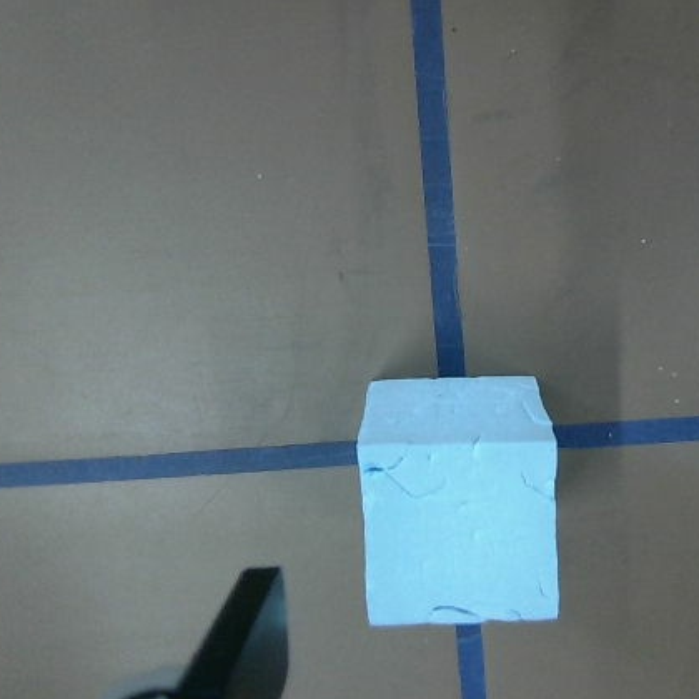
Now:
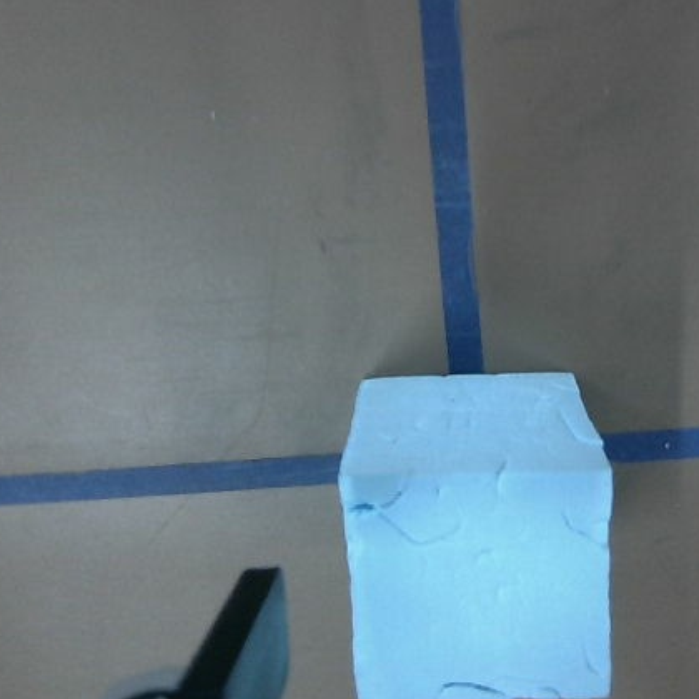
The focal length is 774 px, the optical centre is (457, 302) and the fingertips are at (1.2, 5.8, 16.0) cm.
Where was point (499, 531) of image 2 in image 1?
[475, 487]
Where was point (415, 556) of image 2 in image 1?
[412, 507]
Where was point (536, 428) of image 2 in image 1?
[504, 414]
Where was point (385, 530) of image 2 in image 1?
[390, 486]
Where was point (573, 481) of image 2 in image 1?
[529, 449]
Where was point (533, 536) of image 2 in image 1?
[500, 491]
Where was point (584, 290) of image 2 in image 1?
[543, 311]
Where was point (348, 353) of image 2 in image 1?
[360, 361]
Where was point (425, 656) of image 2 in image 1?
[419, 585]
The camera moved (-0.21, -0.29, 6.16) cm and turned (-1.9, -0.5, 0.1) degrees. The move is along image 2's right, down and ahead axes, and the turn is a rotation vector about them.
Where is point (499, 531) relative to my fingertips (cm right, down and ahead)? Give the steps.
Same point in image 1: (475, 487)
Lens distortion: small
Corrected for the turn = (475, 487) rotated by (1.9, 0.5, -0.1) degrees = (482, 460)
Parallax in y = 460 − 531 = -71 px
Pixels from centre = 460 − 302 = 158 px
Depth = (focal length × move down − pixels from centre × move ahead) ÷ parallax = (774 × (-0.29) − 158 × 6.16) ÷ (-71) = (-224.46 − 973.28) ÷ (-71) = -1197.74 ÷ (-71) = 16.9 cm
Right of the camera = (x − centre x) × depth ÷ focal length = (499 − 457) × 16.9 ÷ 774 = 0.9 cm
Down from the camera = (y − centre y) × depth ÷ focal length = (531 − 302) × 16.9 ÷ 774 = 5.0 cm
From the fingertips = (right, down, depth) − fingertips = (0.9, 5.0, 16.9) − (1.2, 5.8, 16.0) = (-0.3, -0.8, 0.9) cm
Between the fingers? maybe
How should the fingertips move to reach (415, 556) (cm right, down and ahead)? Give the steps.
Same point in image 1: (412, 507)
Lens distortion: small
Corrected for the turn = (412, 507) rotated by (1.9, 0.5, -0.1) degrees = (419, 480)
Parallax in y = 480 − 556 = -76 px
Pixels from centre = 480 − 302 = 178 px
Depth = (focal length × move down − pixels from centre × move ahead) ÷ parallax = (774 × (-0.29) − 178 × 6.16) ÷ (-76) = (-224.46 − 1096.48) ÷ (-76) = -1320.94 ÷ (-76) = 17.4 cm
Right of the camera = (x − centre x) × depth ÷ focal length = (415 − 457) × 17.4 ÷ 774 = -0.9 cm
Down from the camera = (y − centre y) × depth ÷ focal length = (556 − 302) × 17.4 ÷ 774 = 5.7 cm
From the fingertips = (right, down, depth) − fingertips = (-0.9, 5.7, 17.4) − (1.2, 5.8, 16.0) = (-2.1, -0.1, 1.4) cm
Between the fingers? maybe
